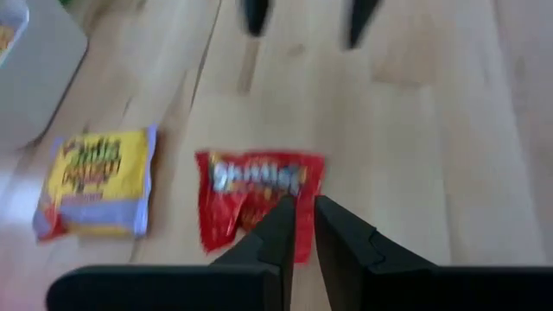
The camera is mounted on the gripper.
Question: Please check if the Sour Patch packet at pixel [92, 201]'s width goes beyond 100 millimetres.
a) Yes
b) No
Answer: b)

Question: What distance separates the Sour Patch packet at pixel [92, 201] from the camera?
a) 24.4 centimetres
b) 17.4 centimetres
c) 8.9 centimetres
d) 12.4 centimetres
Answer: b)

